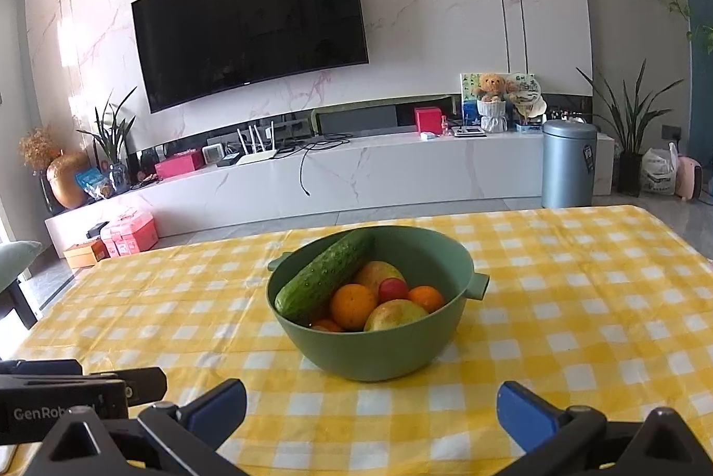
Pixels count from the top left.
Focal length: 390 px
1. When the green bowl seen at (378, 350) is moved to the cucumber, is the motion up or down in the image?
Up
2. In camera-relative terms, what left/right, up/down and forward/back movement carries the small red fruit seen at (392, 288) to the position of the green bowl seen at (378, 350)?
Left 1.4 centimeters, down 4.8 centimeters, back 7.3 centimeters
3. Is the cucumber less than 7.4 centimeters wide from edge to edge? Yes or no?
Yes
